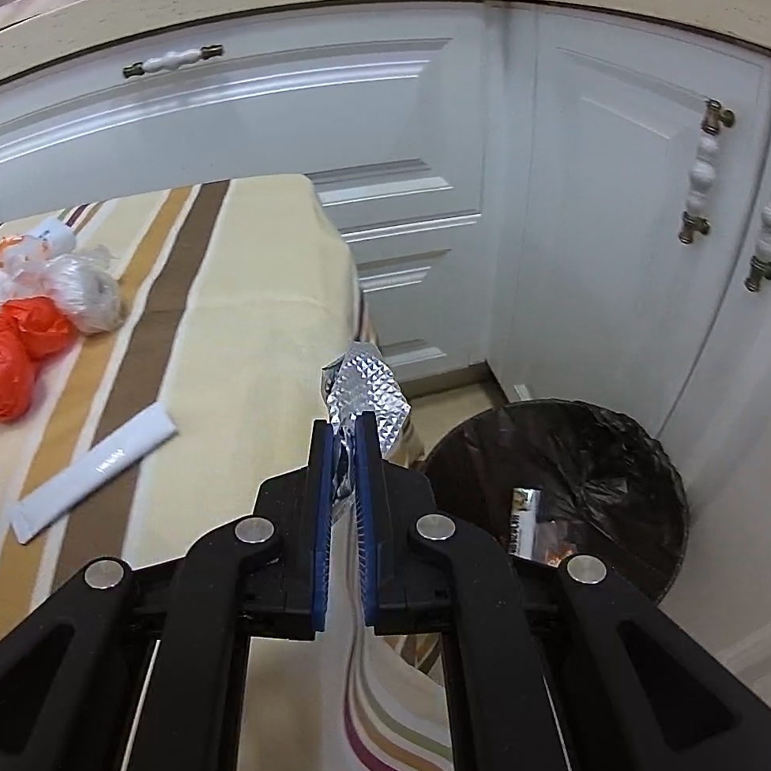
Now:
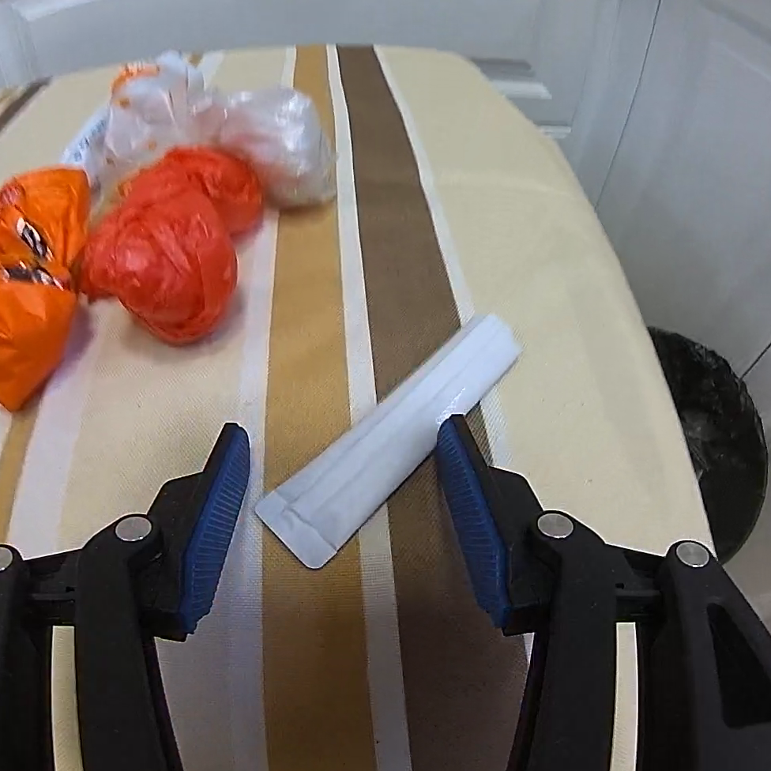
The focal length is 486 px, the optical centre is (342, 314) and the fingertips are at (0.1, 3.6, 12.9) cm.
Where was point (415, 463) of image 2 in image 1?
[85, 493]
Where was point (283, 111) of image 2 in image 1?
[66, 272]
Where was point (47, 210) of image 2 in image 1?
out of view
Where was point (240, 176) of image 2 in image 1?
[50, 316]
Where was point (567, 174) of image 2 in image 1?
[330, 279]
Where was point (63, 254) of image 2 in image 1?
out of view
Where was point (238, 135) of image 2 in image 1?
[49, 289]
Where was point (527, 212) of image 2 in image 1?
[257, 322]
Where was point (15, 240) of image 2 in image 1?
out of view
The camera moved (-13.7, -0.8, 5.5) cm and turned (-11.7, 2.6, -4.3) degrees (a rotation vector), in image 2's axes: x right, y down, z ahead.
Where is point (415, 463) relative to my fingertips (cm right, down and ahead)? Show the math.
In image 1: (85, 493)
Lens distortion: too large to triangulate
Depth ≈ 12.1 cm
Right of the camera ≈ 1.9 cm
Down from the camera ≈ 3.9 cm
Offset = (right, down, depth) - fingertips = (1.9, 3.9, 12.1) - (0.1, 3.6, 12.9) = (1.8, 0.3, -0.8) cm
Between the fingers? yes
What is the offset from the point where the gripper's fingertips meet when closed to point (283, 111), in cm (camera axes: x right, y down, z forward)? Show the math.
In image 1: (66, 272)
Lens distortion: too large to triangulate
Depth ≈ 16.2 cm
Right of the camera ≈ -2.1 cm
Down from the camera ≈ -7.2 cm
Offset = (right, down, depth) - fingertips = (-2.1, -7.2, 16.2) - (0.1, 3.6, 12.9) = (-2.2, -10.8, 3.3) cm
Between the fingers? no
